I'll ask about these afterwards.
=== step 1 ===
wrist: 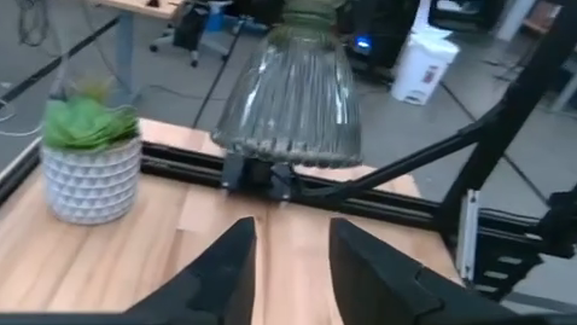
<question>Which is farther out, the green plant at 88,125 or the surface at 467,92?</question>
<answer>the surface at 467,92</answer>
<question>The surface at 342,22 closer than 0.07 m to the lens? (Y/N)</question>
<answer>N</answer>
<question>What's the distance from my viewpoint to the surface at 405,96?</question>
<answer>3.84 m</answer>
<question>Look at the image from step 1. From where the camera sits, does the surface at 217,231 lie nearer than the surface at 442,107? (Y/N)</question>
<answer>Y</answer>
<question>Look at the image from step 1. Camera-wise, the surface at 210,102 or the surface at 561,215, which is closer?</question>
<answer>the surface at 561,215</answer>
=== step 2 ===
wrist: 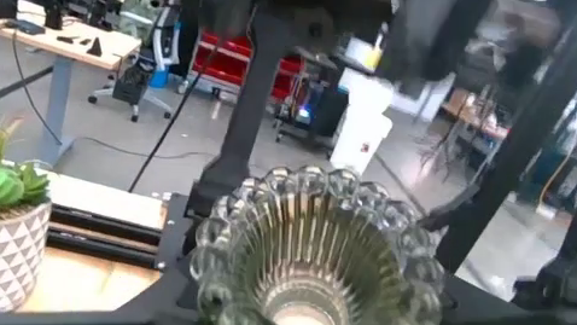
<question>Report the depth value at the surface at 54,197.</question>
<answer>0.58 m</answer>
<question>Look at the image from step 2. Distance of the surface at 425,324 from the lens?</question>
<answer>0.06 m</answer>
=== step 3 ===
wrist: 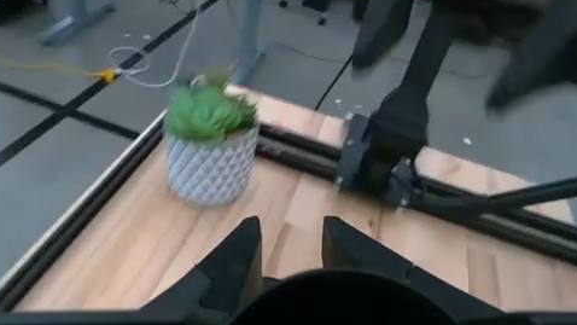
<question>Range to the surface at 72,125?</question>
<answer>1.87 m</answer>
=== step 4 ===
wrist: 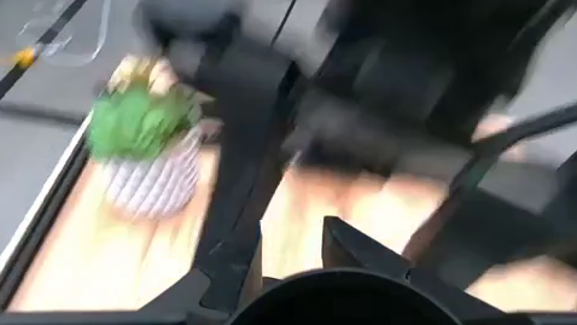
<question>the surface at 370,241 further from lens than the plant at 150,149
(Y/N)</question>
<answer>N</answer>
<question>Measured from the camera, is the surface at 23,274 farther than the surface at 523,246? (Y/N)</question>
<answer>Y</answer>
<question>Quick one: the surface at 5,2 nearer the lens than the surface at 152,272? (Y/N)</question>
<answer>N</answer>
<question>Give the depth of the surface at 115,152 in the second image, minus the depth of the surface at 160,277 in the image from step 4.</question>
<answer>2.12 m</answer>
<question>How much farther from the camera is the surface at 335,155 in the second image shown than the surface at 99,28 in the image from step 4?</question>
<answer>1.62 m</answer>
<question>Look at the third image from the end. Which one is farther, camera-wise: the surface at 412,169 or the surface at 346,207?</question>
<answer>the surface at 412,169</answer>
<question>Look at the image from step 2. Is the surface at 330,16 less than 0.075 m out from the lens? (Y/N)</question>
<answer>N</answer>
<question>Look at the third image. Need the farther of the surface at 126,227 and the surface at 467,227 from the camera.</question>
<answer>the surface at 467,227</answer>
